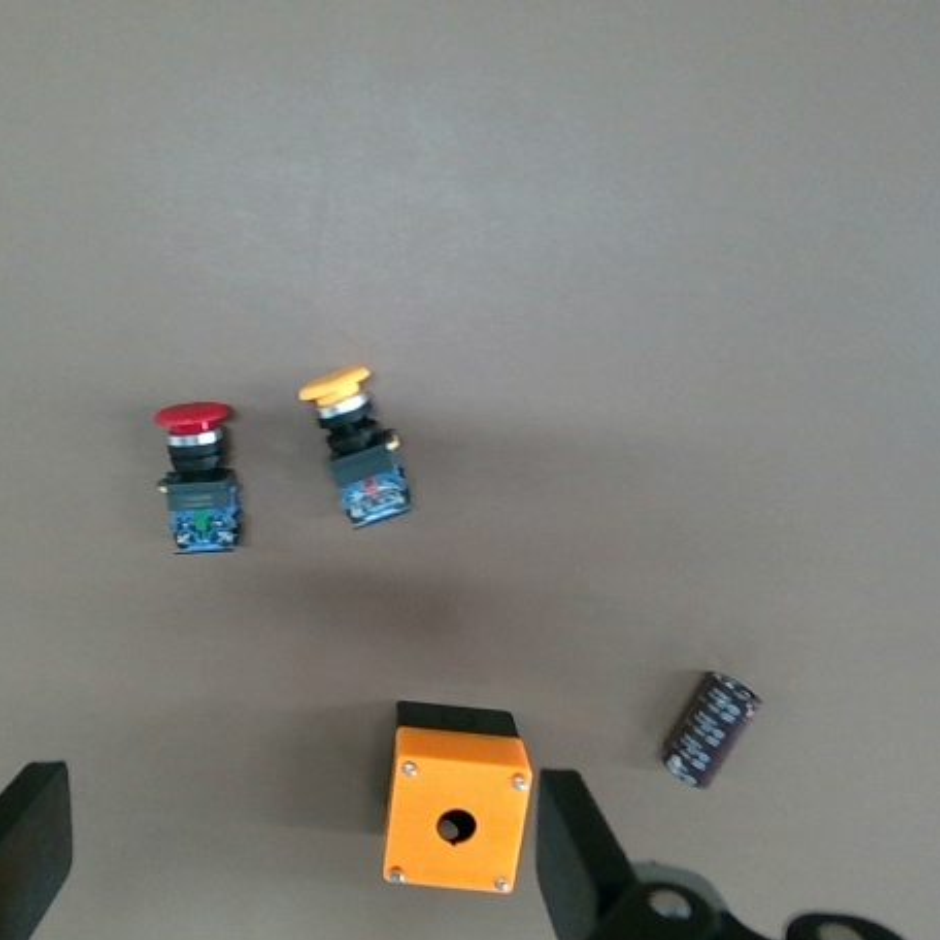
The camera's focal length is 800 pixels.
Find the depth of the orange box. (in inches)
17.2

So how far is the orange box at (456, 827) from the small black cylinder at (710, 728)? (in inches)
6.1

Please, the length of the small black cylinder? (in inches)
2.5

